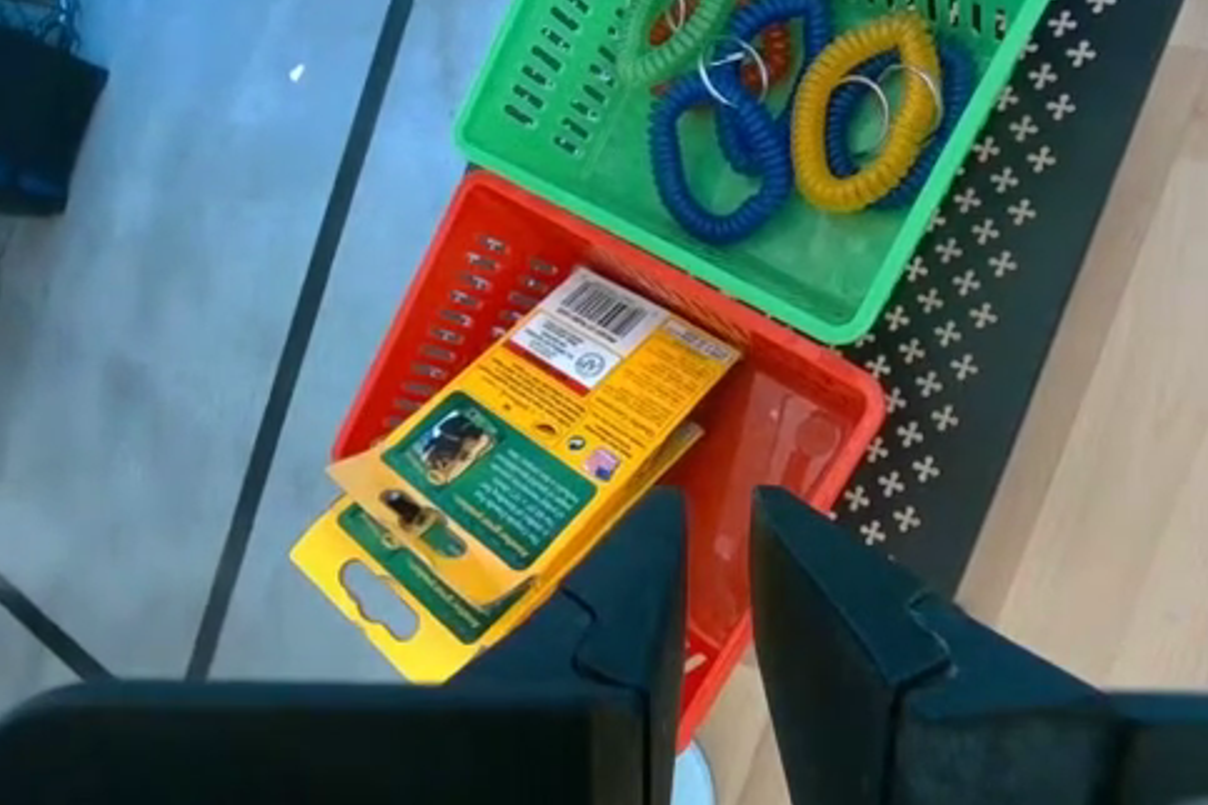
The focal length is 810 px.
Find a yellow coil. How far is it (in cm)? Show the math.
Position in the image: (899, 33)
Edge pixels: (866, 26), (866, 206)
Size in the image = 206 - 26 = 180 px
Physical size ≈ 5.5 cm
Depth = focal length · physical size / size in the image = 810 · 5.5 / 180 = 24.8 cm
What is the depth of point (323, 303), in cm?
177.2
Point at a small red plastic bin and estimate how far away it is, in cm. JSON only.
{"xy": [794, 411], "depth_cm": 26.0}
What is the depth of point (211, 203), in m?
2.00
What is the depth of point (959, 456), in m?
0.23
